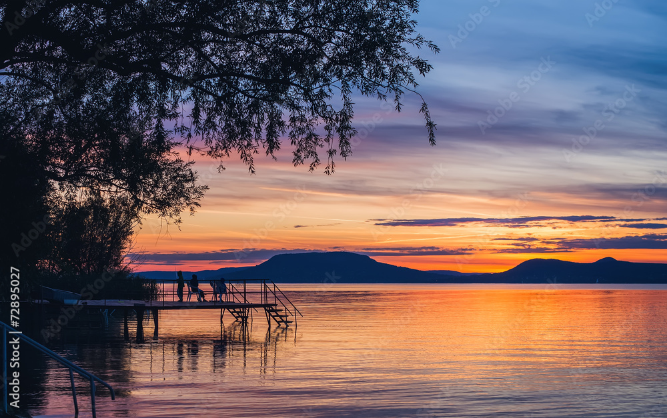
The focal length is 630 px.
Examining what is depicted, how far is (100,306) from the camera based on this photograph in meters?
43.0

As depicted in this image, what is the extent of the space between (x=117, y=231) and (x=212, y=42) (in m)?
51.6

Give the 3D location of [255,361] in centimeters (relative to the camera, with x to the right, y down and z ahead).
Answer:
(-410, 796, 3316)

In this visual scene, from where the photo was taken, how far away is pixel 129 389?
22.3m

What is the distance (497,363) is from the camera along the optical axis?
1345 inches

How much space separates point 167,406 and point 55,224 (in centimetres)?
2058

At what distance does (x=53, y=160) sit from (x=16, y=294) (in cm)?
455

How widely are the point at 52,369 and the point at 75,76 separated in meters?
18.8

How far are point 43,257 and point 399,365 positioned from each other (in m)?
21.2

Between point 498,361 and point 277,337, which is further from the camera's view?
point 277,337

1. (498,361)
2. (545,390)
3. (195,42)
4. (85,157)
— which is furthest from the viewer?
(498,361)

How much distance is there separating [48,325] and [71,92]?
4388 cm

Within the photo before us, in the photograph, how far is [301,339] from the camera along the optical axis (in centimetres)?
4572

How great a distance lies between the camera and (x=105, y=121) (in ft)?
44.6

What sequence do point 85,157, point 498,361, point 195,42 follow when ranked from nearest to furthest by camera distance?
point 195,42 → point 85,157 → point 498,361

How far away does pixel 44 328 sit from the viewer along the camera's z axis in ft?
159

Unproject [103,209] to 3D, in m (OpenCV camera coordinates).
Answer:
(-6.87, 0.00, 18.94)

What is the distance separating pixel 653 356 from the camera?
39125 mm

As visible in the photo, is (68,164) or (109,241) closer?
(68,164)

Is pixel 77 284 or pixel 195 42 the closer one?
pixel 195 42

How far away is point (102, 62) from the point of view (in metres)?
12.3

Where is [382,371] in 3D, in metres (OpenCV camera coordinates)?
(2.31, 7.68, 29.89)

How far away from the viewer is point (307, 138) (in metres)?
13.0
